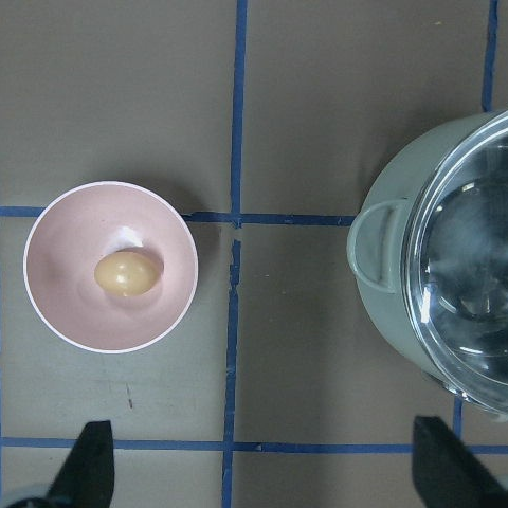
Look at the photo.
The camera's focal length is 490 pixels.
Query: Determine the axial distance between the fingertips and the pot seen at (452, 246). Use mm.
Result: Approx. 296 millimetres.
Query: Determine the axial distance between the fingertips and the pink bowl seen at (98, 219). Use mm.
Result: Approx. 318 millimetres.
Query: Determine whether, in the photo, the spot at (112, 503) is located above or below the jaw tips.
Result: In the photo, the spot at (112, 503) is below the jaw tips.
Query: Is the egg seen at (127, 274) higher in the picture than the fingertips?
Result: Yes.
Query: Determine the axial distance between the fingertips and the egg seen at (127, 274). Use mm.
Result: Approx. 290 millimetres.
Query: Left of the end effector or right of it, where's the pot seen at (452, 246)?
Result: The pot seen at (452, 246)? right.
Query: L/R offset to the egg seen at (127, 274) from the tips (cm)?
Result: Should be 10.0 centimetres left.
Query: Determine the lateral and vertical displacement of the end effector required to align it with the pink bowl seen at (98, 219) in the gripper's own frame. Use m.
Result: Go 0.132 metres left and 0.057 metres up.
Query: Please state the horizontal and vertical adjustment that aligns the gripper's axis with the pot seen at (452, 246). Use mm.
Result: Go 197 millimetres right and 33 millimetres up.
